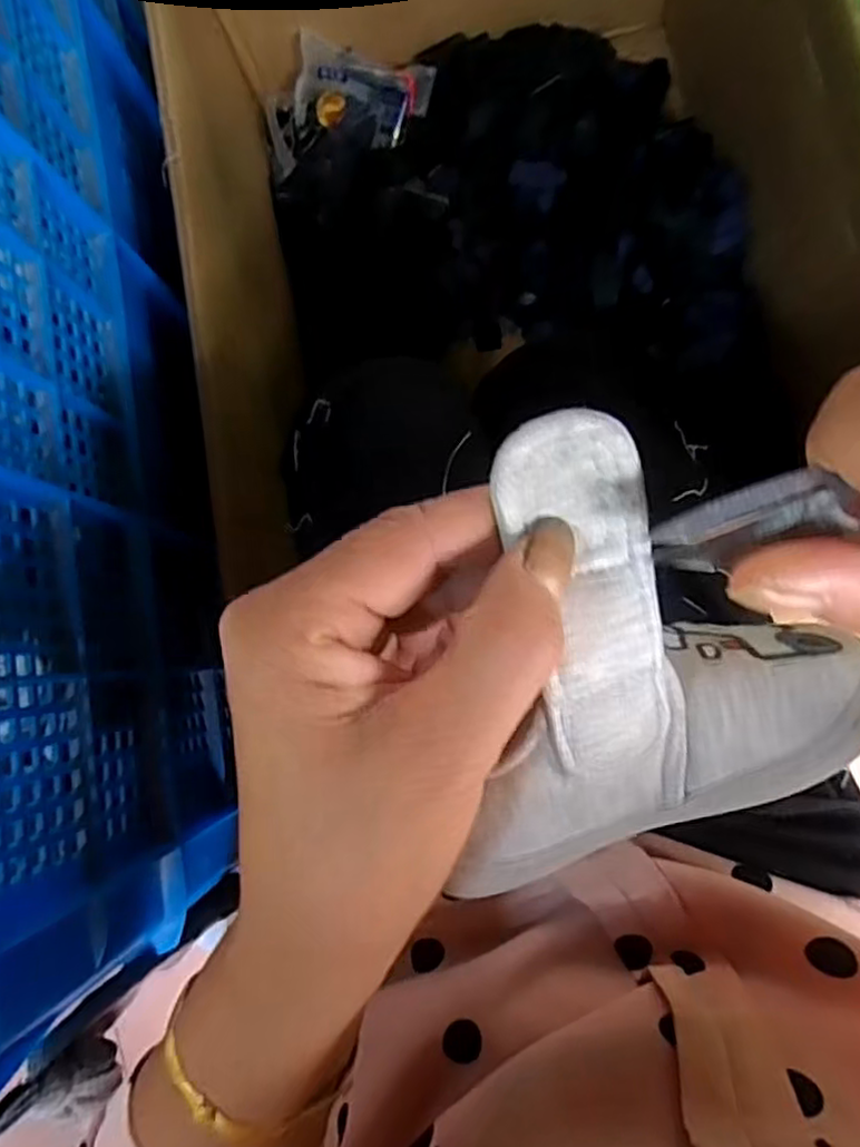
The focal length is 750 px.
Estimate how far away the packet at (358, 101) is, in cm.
76.7
